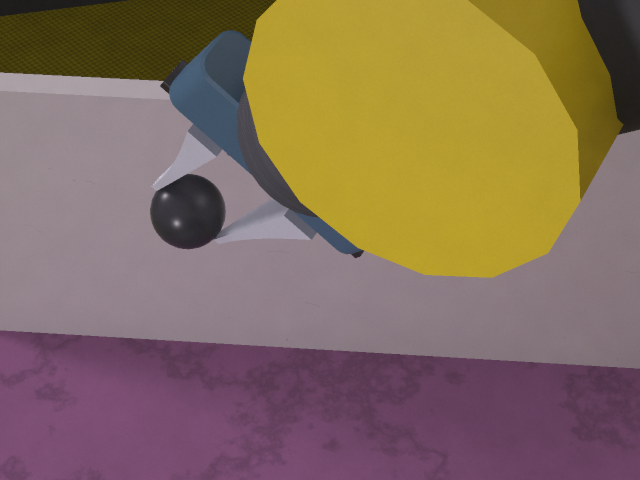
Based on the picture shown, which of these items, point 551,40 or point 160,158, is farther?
point 160,158

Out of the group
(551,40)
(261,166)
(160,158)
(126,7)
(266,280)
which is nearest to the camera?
(551,40)

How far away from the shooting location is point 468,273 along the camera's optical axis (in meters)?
0.353

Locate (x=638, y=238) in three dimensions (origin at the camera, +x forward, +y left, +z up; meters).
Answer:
(0.855, -0.234, 0.001)

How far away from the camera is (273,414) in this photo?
0.924 m

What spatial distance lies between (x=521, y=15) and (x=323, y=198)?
3.77 inches

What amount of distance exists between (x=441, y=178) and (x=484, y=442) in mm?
609

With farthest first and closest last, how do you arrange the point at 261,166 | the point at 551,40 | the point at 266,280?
1. the point at 266,280
2. the point at 261,166
3. the point at 551,40

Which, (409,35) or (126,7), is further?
(126,7)

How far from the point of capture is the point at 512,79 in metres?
0.298

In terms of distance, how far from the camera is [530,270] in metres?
0.887

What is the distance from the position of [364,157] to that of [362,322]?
0.607 meters

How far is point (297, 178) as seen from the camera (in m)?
0.364

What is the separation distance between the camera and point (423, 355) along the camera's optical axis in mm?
968

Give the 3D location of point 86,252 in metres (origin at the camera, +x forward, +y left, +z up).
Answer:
(0.905, 0.182, -0.010)

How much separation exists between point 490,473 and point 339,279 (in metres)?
0.188

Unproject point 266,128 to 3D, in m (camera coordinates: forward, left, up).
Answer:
(0.356, 0.016, 0.034)

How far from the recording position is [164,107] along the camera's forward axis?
2.610ft

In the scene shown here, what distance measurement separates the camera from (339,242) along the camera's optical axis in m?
0.509

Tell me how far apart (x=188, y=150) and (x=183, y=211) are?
77mm

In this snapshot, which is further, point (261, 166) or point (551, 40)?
point (261, 166)

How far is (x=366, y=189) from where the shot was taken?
1.154 feet

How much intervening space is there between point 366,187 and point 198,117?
0.517ft
